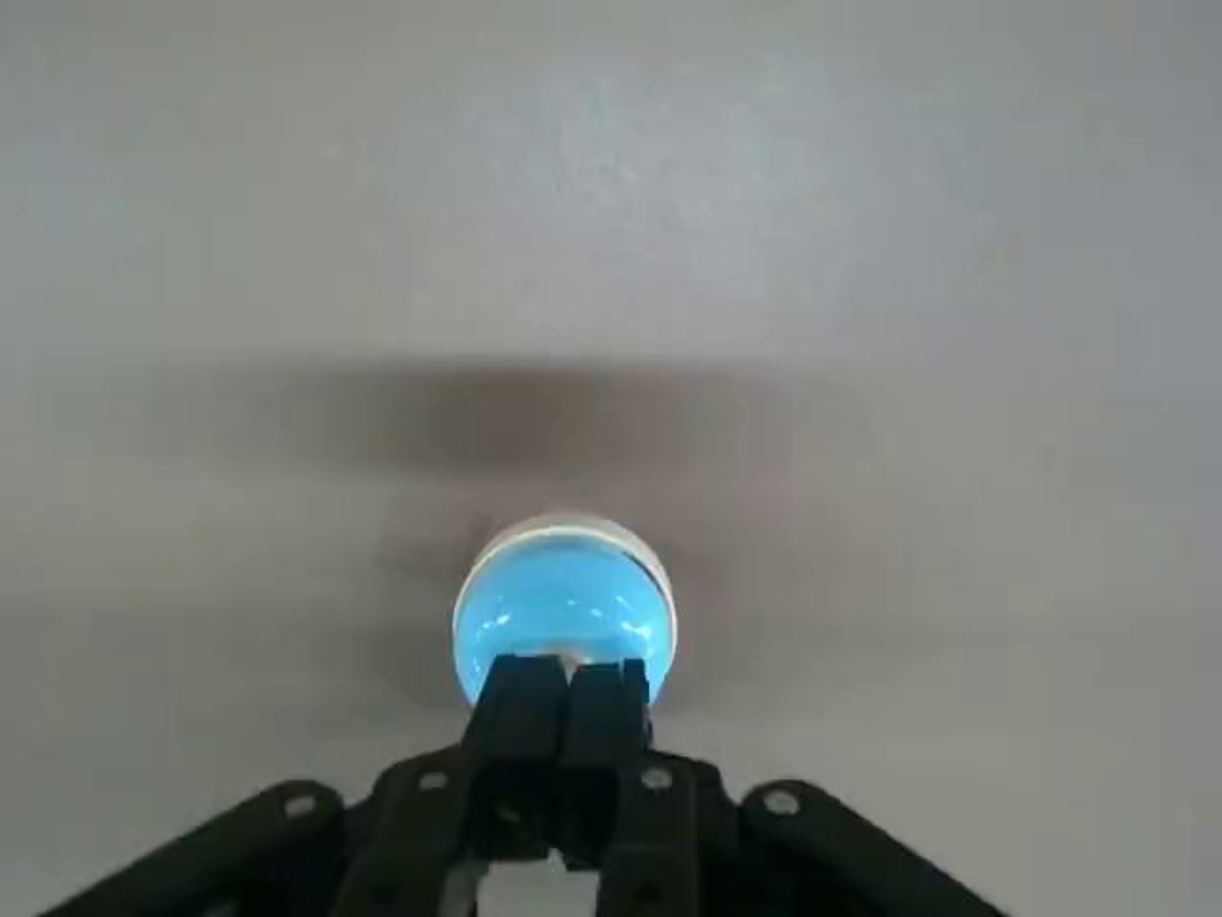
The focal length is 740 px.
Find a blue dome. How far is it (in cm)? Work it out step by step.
Pixel: (564, 612)
Edges: (452, 609), (674, 606)
Size in the image = √((674 - 452)² + (609 - 606)²) = 222 px
Physical size ≈ 5.9 cm
Distance = focal length × physical size / size in the image = 740 × 5.9 / 222 = 19.7 cm
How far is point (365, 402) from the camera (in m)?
0.200
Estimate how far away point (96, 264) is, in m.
0.191
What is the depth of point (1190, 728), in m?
0.229
